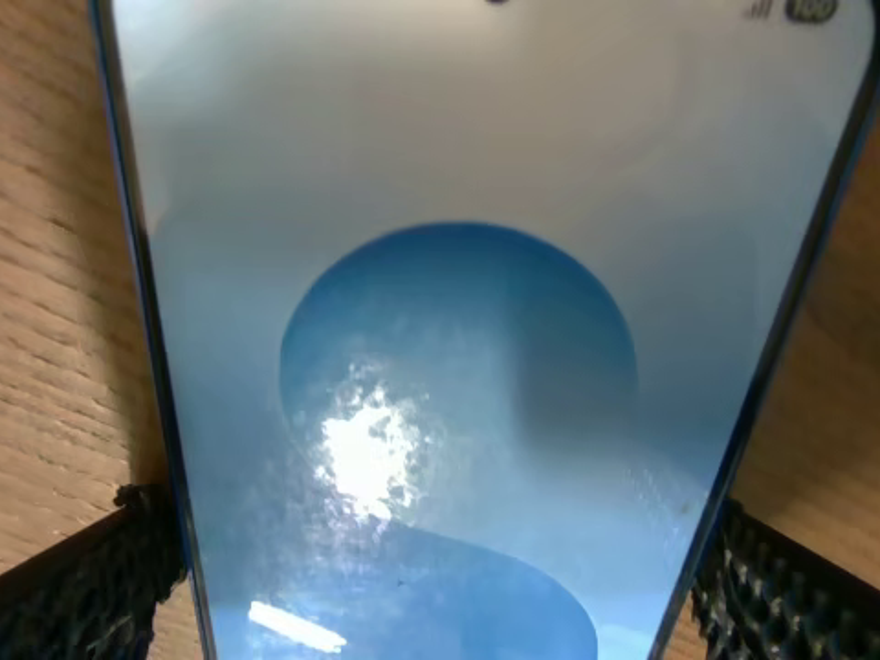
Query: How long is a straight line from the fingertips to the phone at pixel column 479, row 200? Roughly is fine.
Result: 2 inches
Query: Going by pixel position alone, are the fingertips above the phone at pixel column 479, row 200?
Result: no
